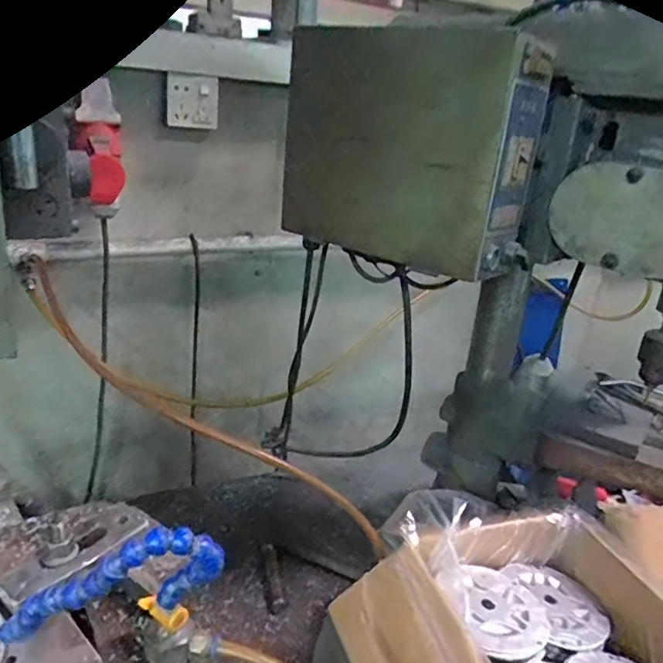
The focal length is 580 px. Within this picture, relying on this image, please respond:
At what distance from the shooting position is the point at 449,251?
26.63 inches

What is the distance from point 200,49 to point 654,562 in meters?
1.100

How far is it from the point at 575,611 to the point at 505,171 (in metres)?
0.535

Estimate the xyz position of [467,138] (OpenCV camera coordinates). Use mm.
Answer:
(145, -206, 625)

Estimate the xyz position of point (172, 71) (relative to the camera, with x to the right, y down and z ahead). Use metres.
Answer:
(-0.260, -0.425, 0.956)

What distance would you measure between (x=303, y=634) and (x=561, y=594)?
0.362m

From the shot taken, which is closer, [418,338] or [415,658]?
[415,658]

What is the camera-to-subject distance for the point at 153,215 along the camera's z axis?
1099 millimetres

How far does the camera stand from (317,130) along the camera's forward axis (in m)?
0.721

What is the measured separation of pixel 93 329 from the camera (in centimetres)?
106.6

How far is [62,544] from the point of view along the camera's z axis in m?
0.443

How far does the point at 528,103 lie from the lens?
0.628 meters

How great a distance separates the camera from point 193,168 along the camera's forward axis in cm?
108.3

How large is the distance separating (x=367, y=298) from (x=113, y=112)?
0.597 m

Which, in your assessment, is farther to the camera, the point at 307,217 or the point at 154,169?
the point at 154,169

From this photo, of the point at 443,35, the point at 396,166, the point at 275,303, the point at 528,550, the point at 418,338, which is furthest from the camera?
the point at 418,338

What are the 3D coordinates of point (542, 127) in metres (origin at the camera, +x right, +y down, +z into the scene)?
(0.247, -0.239, 0.683)

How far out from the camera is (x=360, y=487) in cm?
117.0

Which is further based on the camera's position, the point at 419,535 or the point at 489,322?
the point at 489,322

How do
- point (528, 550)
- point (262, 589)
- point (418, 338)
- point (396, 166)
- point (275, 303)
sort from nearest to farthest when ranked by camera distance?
point (396, 166) → point (528, 550) → point (262, 589) → point (275, 303) → point (418, 338)

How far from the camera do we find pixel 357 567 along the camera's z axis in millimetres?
959

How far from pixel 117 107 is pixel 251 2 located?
40.22 inches

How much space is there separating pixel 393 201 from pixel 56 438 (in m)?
0.895
